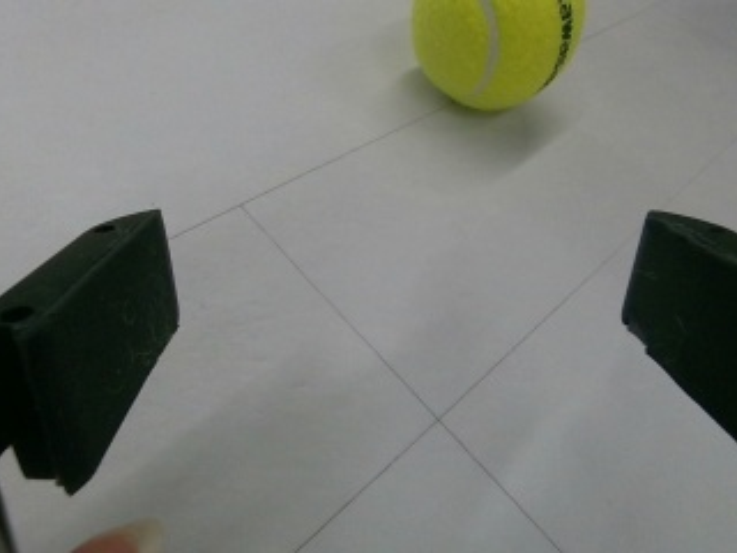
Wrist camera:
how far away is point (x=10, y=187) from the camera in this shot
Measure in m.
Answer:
Estimated at 0.156 m.
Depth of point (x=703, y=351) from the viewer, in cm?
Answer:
It's roughly 7.8 cm from the lens.
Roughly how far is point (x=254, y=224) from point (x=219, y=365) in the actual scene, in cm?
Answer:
Around 5.0 cm.
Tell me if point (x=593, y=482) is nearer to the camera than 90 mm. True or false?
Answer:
False
